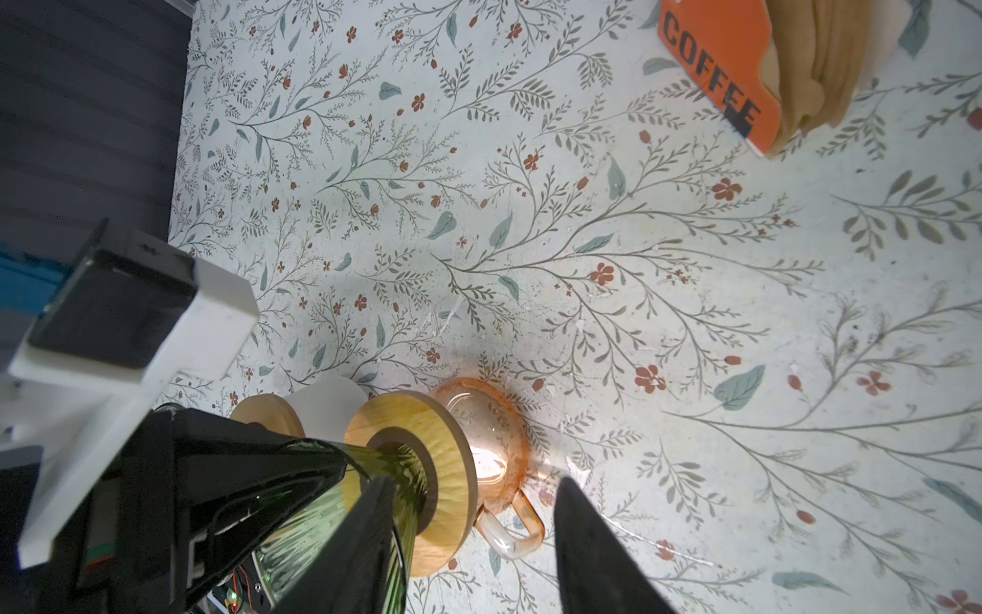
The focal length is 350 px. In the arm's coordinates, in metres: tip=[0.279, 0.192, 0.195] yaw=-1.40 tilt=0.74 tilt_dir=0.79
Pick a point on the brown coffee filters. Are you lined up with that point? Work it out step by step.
Brown coffee filters: pixel (819, 70)
Where the gripper would land, going straight down: (587, 398)
Gap right in the image ≈ 0.128 m
Gap up in the image ≈ 0.163 m
Image right, in the arm's axes = (cos(yaw), sin(yaw)) = (cos(-1.40), sin(-1.40)) = (0.170, -0.985)
Image up, in the arm's axes = (-sin(yaw), cos(yaw)) = (0.985, 0.170)
Move = gap right · image right + gap up · image up = 0.128 · (0.170, -0.985) + 0.163 · (0.985, 0.170) = (0.182, -0.098) m
New position = tip + move = (0.279, 0.192) + (0.182, -0.098) = (0.461, 0.094) m
Distance to move = √(0.182² + (-0.098)²) = 0.207 m
Lined up (within 0.02 m)? 0.207 ≥ 0.02, so no
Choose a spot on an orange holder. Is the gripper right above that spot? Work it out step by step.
Orange holder: pixel (712, 70)
Where the gripper would land, going straight down: (587, 398)
Gap right in the image ≈ 0.088 m
Gap up in the image ≈ 0.194 m
Image right, in the arm's axes = (cos(yaw), sin(yaw)) = (cos(-1.40), sin(-1.40)) = (0.170, -0.985)
Image up, in the arm's axes = (-sin(yaw), cos(yaw)) = (0.985, 0.170)
Move = gap right · image right + gap up · image up = 0.088 · (0.170, -0.985) + 0.194 · (0.985, 0.170) = (0.206, -0.054) m
New position = tip + move = (0.279, 0.192) + (0.206, -0.054) = (0.485, 0.138) m
Distance to move = √(0.206² + (-0.054)²) = 0.213 m
Lined up (within 0.02 m)? 0.213 ≥ 0.02, so no
